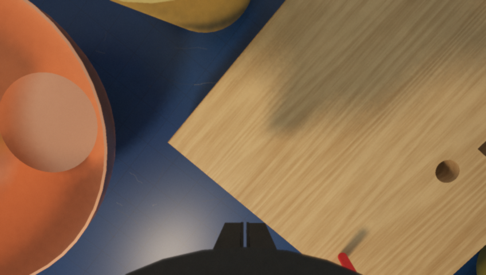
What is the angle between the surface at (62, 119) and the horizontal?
0 degrees

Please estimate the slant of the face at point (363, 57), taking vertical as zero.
90 degrees

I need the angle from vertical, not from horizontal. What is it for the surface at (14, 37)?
35 degrees

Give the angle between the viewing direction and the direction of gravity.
9 degrees

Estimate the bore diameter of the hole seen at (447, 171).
1.2 centimetres

